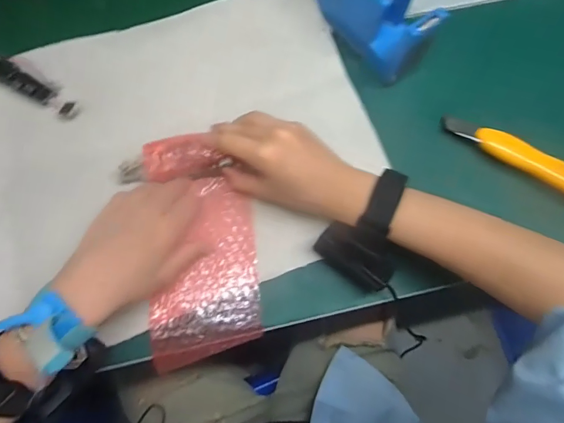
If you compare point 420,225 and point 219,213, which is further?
point 219,213

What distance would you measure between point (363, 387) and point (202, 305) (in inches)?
11.43

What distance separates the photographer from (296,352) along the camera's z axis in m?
0.62

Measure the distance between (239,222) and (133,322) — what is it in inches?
5.23

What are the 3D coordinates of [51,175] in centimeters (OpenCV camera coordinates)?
(-22.6, -3.5, 38.8)

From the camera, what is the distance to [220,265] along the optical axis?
14.60 inches

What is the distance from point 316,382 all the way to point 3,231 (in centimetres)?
42.2

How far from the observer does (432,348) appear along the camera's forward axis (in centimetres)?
112.1

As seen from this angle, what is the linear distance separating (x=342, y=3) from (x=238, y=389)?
0.55 meters

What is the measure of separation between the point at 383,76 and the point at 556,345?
0.29m

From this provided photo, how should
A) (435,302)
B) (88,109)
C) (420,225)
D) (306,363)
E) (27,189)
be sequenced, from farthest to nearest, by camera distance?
1. (435,302)
2. (306,363)
3. (88,109)
4. (27,189)
5. (420,225)

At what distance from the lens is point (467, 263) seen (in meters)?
0.32

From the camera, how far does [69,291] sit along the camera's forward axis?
0.27 metres

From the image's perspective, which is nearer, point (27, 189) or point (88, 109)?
point (27, 189)

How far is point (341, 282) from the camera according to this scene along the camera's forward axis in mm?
396

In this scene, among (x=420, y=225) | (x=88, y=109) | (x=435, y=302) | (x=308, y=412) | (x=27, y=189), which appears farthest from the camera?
(x=435, y=302)

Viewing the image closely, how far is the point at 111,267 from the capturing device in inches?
11.24

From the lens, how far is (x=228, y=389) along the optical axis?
0.61m

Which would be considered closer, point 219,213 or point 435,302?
point 219,213

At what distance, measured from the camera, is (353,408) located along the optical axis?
0.51m

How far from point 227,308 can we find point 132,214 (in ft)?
0.38

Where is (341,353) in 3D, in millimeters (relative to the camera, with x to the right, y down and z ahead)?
(84, 203, 580)

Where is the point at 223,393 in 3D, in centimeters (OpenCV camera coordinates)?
(-8.7, 27.0, 59.4)
